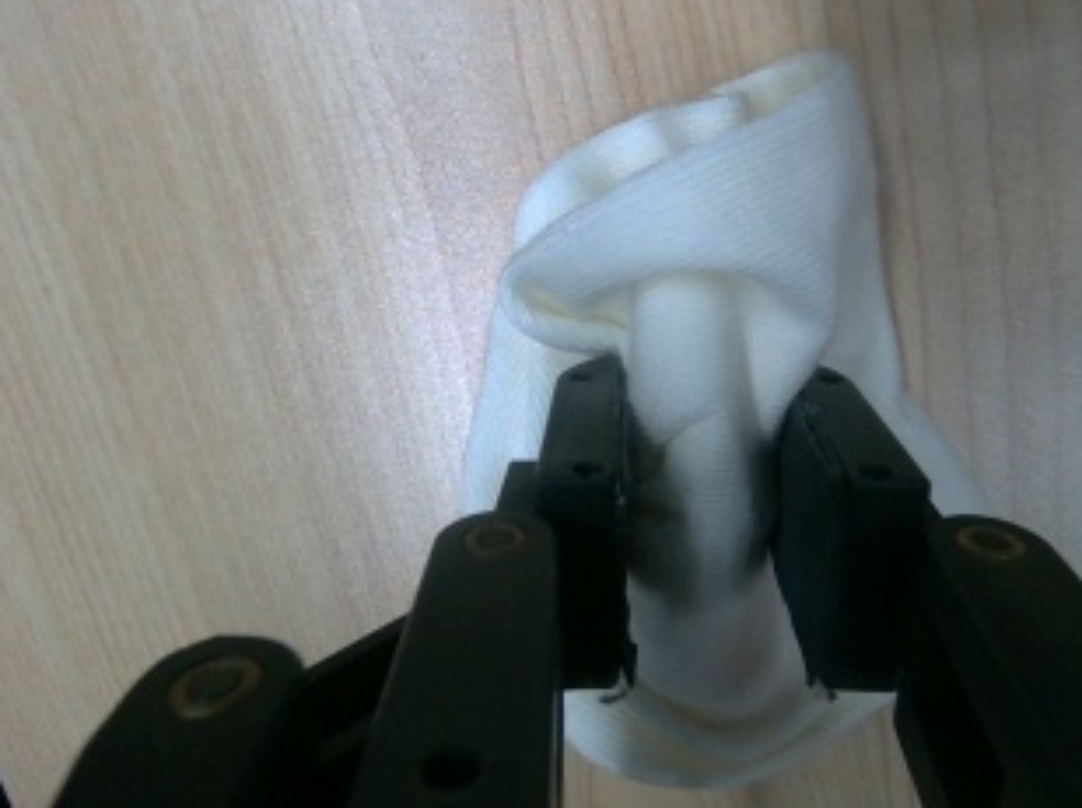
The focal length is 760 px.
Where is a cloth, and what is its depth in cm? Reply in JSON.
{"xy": [691, 267], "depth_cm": 9.1}
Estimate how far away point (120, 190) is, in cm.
12.3
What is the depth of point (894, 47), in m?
0.109
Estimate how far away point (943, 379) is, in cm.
11.9
